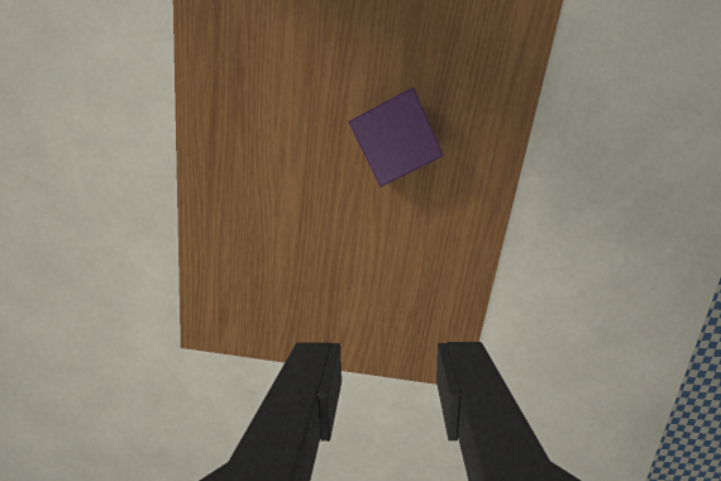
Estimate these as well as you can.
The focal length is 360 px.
1. At what distance from the camera does the block appear in cm?
The distance from the camera to the block is 25.9cm.
2. Quick one: fingertip distance to point x=32, y=238 in cm?
Point x=32, y=238 is located 42.5cm from the end effector's fingertips.
3. What left-right and up-down translation of the end effector aligns it with the block, leaving depth alone in cm?
Depth aside, aligning with the block needs a move of 0.6cm right and 6.1cm up.
4. What's the horizontal offset of point x=716, y=147 from the tool tip in this view in cm?
To line the gripper up with point x=716, y=147, it needs to move 27.8cm right.
5. Along the gripper's forward direction, how far do the fingertips have left to point x=716, y=147 in cm?
Counting only the direction the gripper points, point x=716, y=147 is ahead of the jaw tips by 23.5cm.
